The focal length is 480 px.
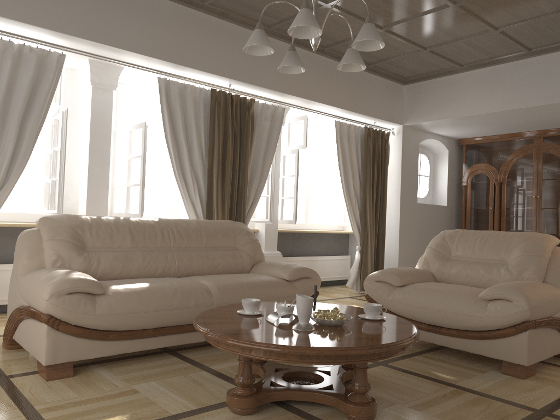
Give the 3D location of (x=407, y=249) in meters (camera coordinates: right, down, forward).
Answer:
(1.79, 0.56, 6.81)

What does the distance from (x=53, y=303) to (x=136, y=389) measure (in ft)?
2.10

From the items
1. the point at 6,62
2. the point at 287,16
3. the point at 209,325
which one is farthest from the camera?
the point at 287,16

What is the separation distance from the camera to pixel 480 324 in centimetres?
314

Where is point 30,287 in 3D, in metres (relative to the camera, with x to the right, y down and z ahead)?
(-1.44, 0.45, 2.81)

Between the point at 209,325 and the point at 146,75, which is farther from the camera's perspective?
the point at 146,75

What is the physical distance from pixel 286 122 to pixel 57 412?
4.65m

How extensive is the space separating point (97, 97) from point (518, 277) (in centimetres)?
386

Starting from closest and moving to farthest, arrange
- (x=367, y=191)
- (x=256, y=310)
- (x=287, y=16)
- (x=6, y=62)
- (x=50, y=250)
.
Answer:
(x=256, y=310)
(x=50, y=250)
(x=6, y=62)
(x=287, y=16)
(x=367, y=191)

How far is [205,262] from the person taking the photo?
12.5 ft

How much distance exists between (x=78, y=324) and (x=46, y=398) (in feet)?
1.44

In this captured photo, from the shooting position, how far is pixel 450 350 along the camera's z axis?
360 cm

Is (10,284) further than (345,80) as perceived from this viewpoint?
No

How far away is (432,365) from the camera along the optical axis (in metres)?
3.18

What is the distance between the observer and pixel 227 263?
3.96m

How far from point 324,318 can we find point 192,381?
84 cm

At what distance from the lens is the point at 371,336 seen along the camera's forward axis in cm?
223

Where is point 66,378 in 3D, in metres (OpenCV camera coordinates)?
(-1.17, 0.92, 2.66)

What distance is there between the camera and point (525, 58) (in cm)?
549

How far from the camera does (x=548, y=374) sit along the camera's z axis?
121 inches

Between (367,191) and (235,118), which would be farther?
(367,191)

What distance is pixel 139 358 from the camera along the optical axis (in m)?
3.09

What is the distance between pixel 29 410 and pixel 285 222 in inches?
161
